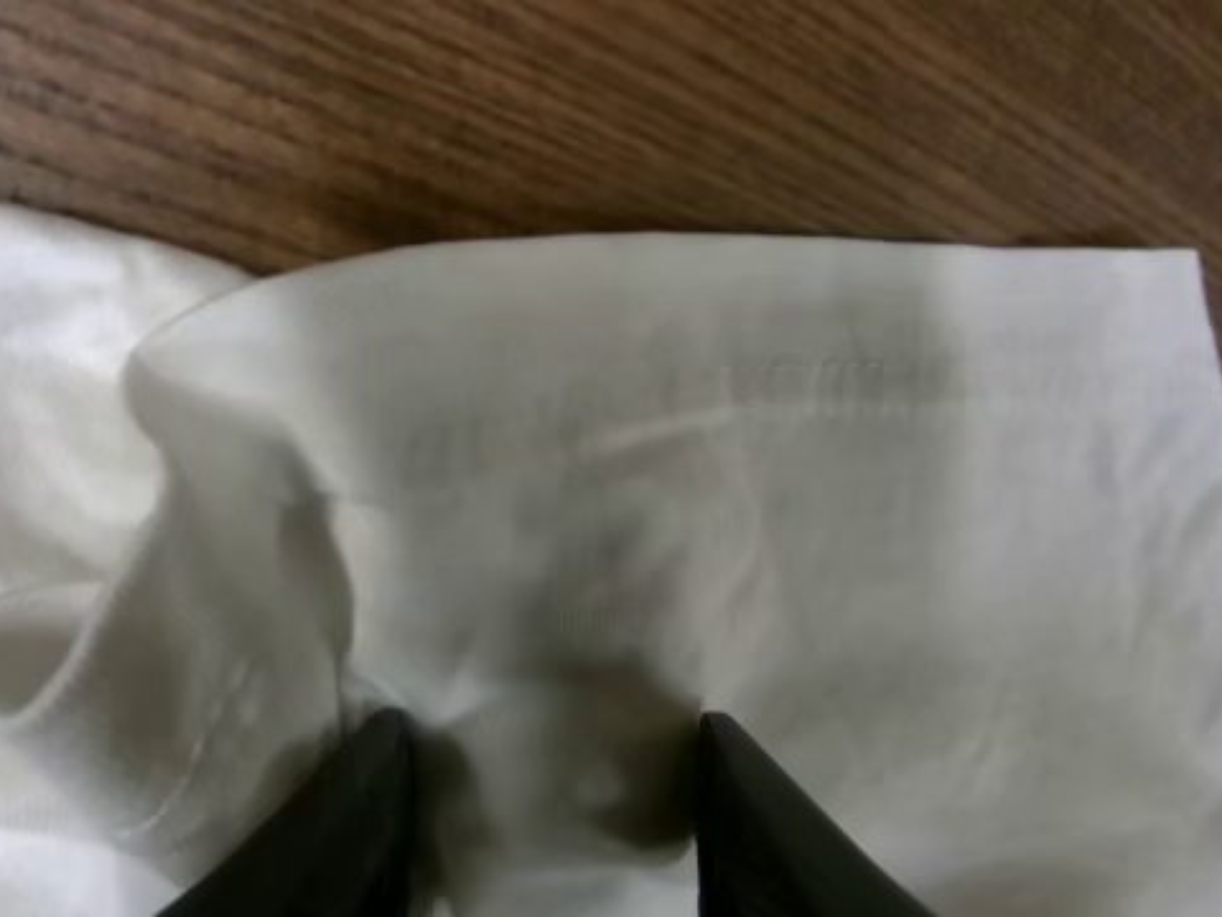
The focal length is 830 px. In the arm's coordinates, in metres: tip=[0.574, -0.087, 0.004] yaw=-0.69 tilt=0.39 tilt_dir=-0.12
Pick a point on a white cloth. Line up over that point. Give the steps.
White cloth: pixel (548, 487)
Going straight down, the gripper lands at: (543, 738)
Offset right in the picture ~ 0.001 m
Offset up in the picture ~ 0.030 m
Picture right, in the arm's axes = (cos(yaw), sin(yaw)) = (cos(-0.69), sin(-0.69)) = (0.771, -0.637)
Picture up, in the arm's axes = (-sin(yaw), cos(yaw)) = (0.637, 0.771)
Move = offset right * picture right + offset up * picture up = 0.001 * (0.771, -0.637) + 0.030 * (0.637, 0.771) = (0.020, 0.022) m
Goal = tip + move = (0.574, -0.087) + (0.020, 0.022) = (0.594, -0.065) m
Distance to move = sqrt(0.020**2 + 0.022**2) = 0.030 m
Lined up to begin with (within 0.02 m)? 0.030 >= 0.02, so no
